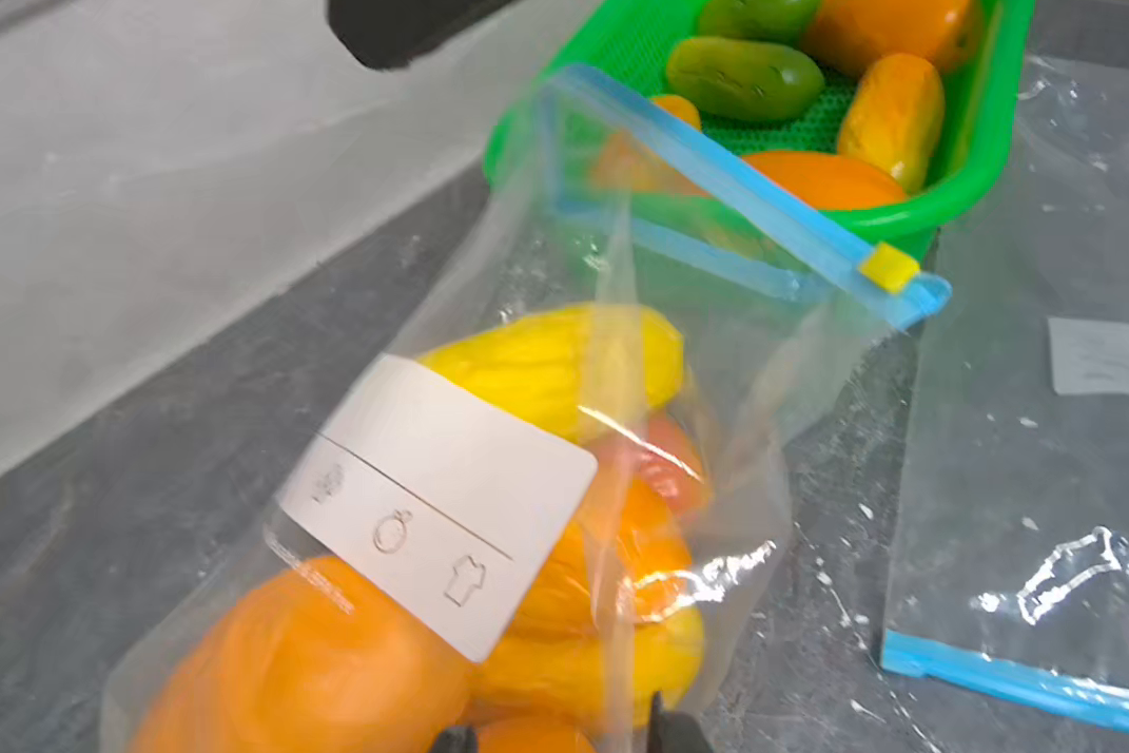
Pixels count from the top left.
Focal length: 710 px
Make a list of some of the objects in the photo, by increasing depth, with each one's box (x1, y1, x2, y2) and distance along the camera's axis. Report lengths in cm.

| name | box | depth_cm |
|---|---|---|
| orange mango | [743, 151, 909, 211] | 35.0 |
| orange mango | [837, 53, 946, 196] | 40.2 |
| green mango | [665, 37, 824, 122] | 49.5 |

